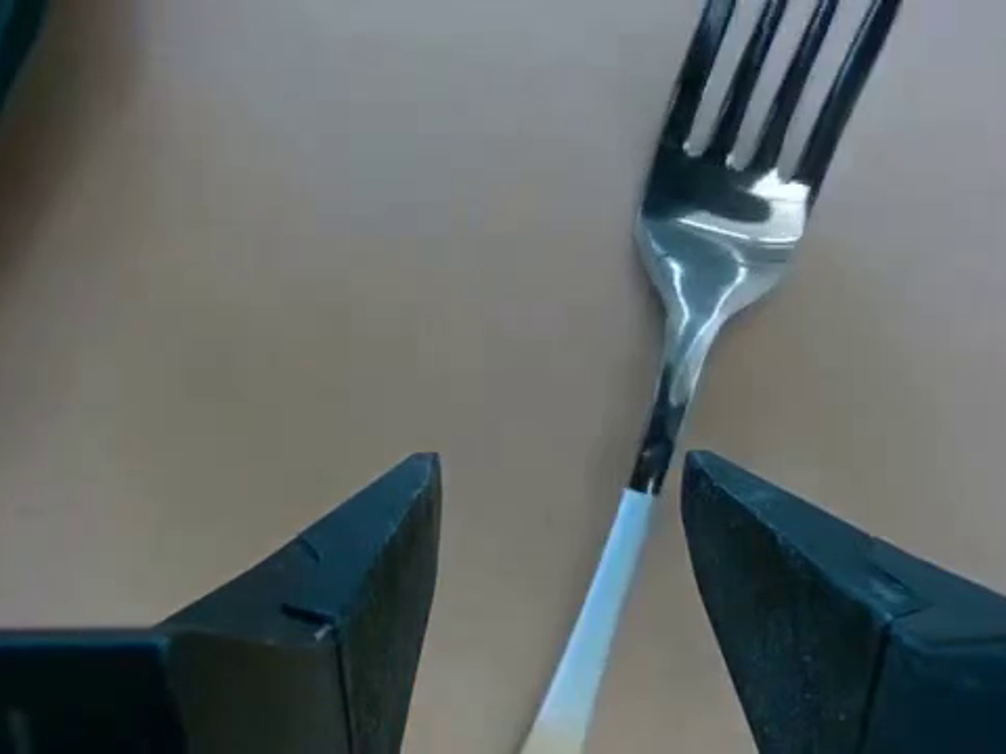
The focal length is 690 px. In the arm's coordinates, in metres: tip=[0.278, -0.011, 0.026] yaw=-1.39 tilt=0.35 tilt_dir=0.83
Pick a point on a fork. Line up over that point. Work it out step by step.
Fork: pixel (724, 210)
Spot straight below the gripper: (601, 452)
Offset right in the picture: about 0.023 m
Offset up in the picture: about 0.048 m
Picture right, in the arm's axes = (cos(yaw), sin(yaw)) = (cos(-1.39), sin(-1.39)) = (0.180, -0.984)
Picture up, in the arm's axes = (-sin(yaw), cos(yaw)) = (0.984, 0.180)
Move = offset right * picture right + offset up * picture up = 0.023 * (0.180, -0.984) + 0.048 * (0.984, 0.180) = (0.051, -0.014) m
Target = tip + move = (0.278, -0.011) + (0.051, -0.014) = (0.329, -0.025) m
Length of the move = sqrt(0.051^2 + (-0.014)^2) = 0.053 m
Already lined up (within 0.02 m)? 0.053 >= 0.02, so no
